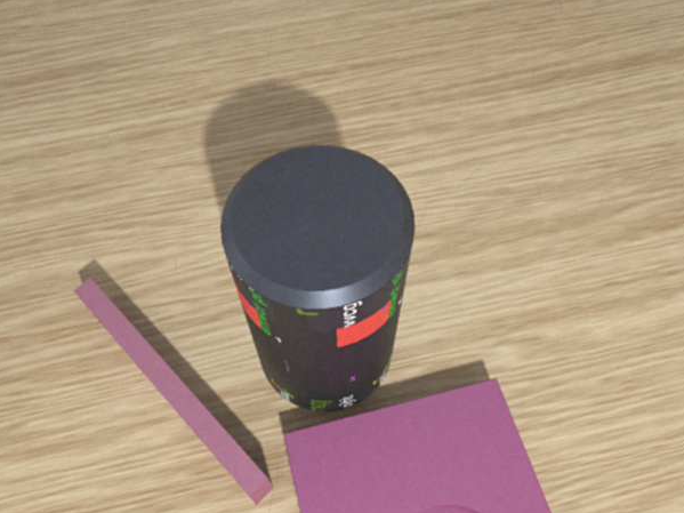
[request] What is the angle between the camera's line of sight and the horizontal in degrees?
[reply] About 60°.
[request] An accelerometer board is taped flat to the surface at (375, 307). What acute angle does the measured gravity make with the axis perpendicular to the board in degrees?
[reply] About 90°.
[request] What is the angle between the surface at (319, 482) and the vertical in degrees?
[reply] About 90°.
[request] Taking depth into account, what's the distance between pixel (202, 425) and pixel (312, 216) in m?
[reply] About 0.119 m.
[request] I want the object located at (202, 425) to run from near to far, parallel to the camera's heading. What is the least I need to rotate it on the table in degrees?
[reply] About 45°.
